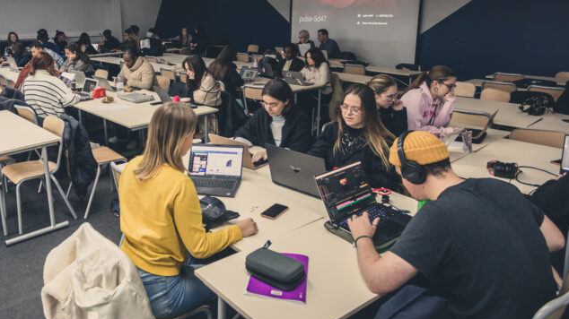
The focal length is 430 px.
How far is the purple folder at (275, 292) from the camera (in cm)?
167.0
